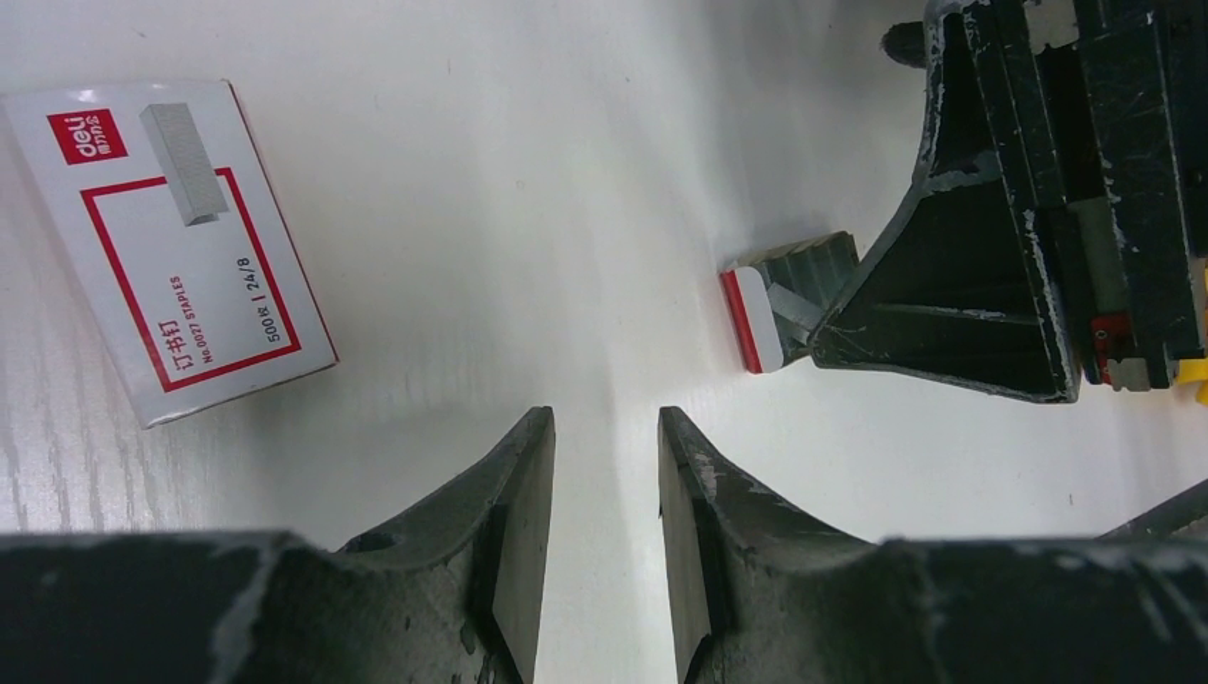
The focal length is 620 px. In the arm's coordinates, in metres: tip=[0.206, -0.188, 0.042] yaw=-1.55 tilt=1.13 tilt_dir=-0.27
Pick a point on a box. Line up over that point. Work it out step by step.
Box: pixel (136, 148)
Where the gripper would land: (541, 425)
Gap right in the image ≈ -0.100 m
Gap up in the image ≈ 0.054 m
Image right, in the arm's axes = (cos(yaw), sin(yaw)) = (cos(-1.55), sin(-1.55)) = (0.021, -1.000)
Image up, in the arm's axes = (-sin(yaw), cos(yaw)) = (1.000, 0.021)
Move = gap right × image right + gap up × image up = -0.100 × (0.021, -1.000) + 0.054 × (1.000, 0.021) = (0.052, 0.101) m
New position = tip + move = (0.206, -0.188) + (0.052, 0.101) = (0.258, -0.087) m
Distance to move = √(0.052² + 0.101²) = 0.114 m
Lined up before the move (within 0.02 m)? 0.114 ≥ 0.02, so no
